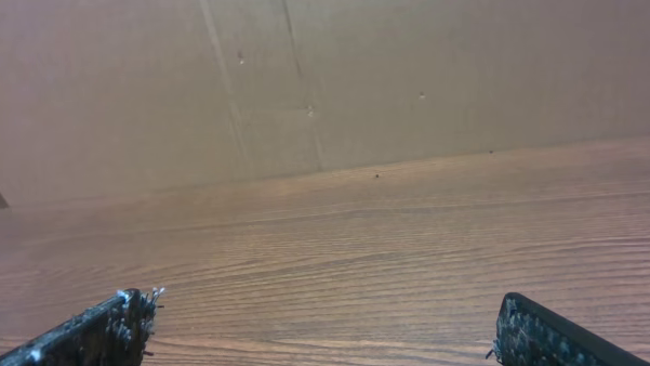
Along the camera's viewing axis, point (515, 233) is 0.39 metres out.
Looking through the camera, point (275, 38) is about 0.58 metres away.
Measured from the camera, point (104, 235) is 0.61 metres away.
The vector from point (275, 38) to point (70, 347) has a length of 0.58 metres.
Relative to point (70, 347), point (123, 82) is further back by 0.60 metres.
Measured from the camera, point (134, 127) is 0.70 metres away.
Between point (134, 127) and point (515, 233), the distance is 0.69 metres.
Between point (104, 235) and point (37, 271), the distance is 0.10 metres.
